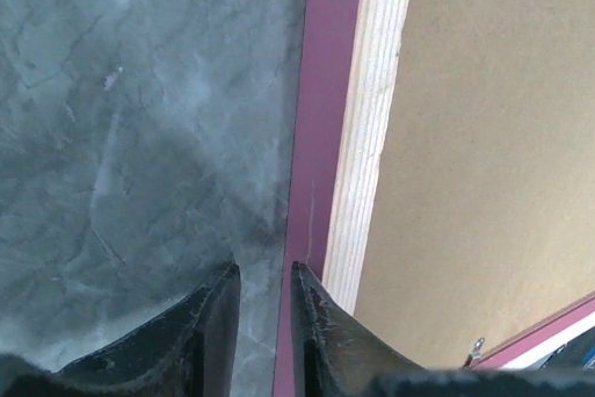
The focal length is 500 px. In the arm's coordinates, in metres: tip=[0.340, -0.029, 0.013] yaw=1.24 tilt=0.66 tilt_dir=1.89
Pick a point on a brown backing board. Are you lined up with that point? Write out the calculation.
Brown backing board: at (582, 117)
Going straight down, the gripper lands at: (251, 258)
Error right in the picture ≈ 0.155 m
Error up in the picture ≈ 0.022 m
Picture right, in the arm's axes = (cos(yaw), sin(yaw)) = (cos(1.24), sin(1.24)) = (0.325, 0.946)
Picture up, in the arm's axes = (-sin(yaw), cos(yaw)) = (-0.946, 0.325)
Move = error right · picture right + error up · picture up = 0.155 · (0.325, 0.946) + 0.022 · (-0.946, 0.325) = (0.030, 0.154) m
Goal = tip + move = (0.340, -0.029) + (0.030, 0.154) = (0.370, 0.125) m
Length of the move = √(0.030² + 0.154²) = 0.157 m
Lined up (within 0.02 m)? 0.157 ≥ 0.02, so no
